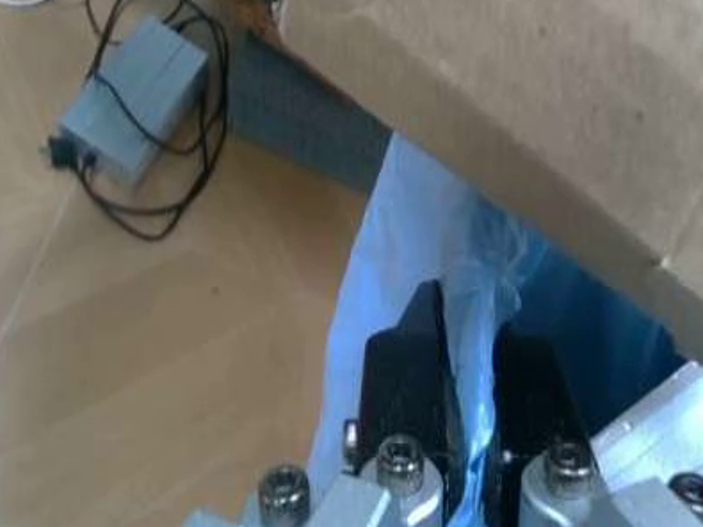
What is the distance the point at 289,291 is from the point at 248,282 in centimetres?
6.9

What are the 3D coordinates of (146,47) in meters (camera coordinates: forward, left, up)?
(1.100, 0.366, 0.291)

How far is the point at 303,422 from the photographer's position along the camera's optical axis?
0.90 meters

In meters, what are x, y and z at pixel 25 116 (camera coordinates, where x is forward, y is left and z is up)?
(1.027, 0.541, 0.182)

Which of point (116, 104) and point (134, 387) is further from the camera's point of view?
point (116, 104)

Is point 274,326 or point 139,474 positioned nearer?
point 139,474

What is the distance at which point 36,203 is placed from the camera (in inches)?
37.93

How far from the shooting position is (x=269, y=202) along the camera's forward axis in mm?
1072

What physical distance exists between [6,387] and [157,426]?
0.20 m

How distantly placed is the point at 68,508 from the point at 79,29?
2.223 ft

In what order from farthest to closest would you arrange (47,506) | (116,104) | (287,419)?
(116,104) > (287,419) > (47,506)

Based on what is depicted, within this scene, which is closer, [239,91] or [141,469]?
[141,469]

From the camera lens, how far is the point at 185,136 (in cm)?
109.0

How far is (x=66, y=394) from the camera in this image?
2.778ft

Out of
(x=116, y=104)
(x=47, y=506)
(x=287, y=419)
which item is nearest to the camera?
(x=47, y=506)

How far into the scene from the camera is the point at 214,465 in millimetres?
846

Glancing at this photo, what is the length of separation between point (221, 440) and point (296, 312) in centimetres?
20.7

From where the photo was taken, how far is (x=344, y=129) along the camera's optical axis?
3.434 feet

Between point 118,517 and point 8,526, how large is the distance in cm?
12.8

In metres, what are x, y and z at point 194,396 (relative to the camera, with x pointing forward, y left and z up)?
(0.885, 0.234, -0.151)

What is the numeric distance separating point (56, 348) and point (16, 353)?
0.05 metres

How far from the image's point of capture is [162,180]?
1040 millimetres

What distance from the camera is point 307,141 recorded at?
3.547 feet
